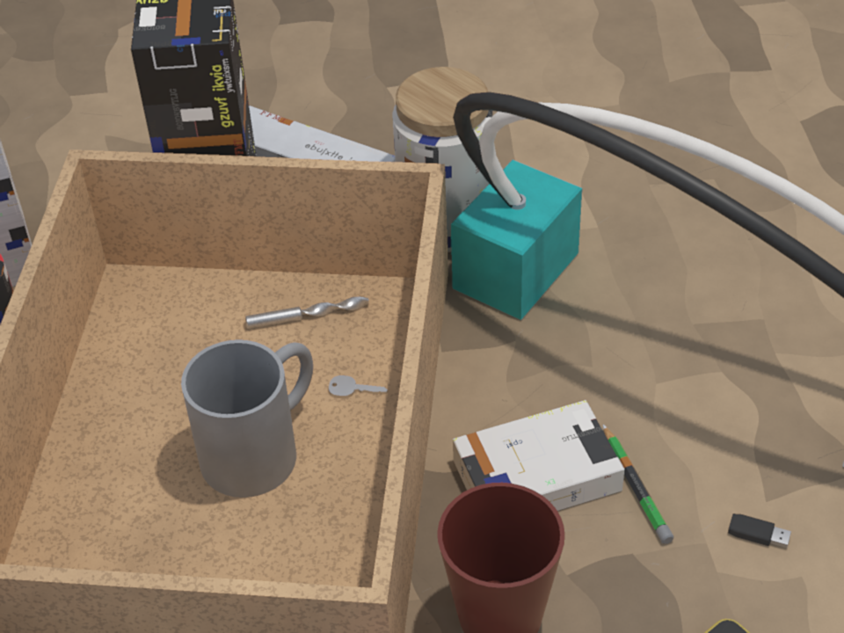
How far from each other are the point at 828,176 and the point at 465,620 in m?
0.568

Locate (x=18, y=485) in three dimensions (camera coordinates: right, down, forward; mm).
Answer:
(-292, 123, 1092)

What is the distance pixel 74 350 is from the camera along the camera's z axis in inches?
47.32

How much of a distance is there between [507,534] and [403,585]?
0.260 feet

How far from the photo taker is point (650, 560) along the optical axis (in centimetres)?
105.7

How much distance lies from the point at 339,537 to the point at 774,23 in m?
0.728

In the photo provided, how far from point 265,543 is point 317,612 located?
0.168 m

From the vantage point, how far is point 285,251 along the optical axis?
1.245 m

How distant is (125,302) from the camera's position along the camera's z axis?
48.97 inches

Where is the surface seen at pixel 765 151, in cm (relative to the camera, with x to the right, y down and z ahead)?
(30.8, -14.8, 135.1)

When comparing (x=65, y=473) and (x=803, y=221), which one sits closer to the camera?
(x=65, y=473)

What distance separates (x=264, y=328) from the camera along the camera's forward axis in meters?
1.219

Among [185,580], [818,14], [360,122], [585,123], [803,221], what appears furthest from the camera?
[818,14]

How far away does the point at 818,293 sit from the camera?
1.229 metres

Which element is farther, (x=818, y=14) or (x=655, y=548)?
(x=818, y=14)

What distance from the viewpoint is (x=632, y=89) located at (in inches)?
55.87

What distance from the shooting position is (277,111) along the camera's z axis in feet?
4.640
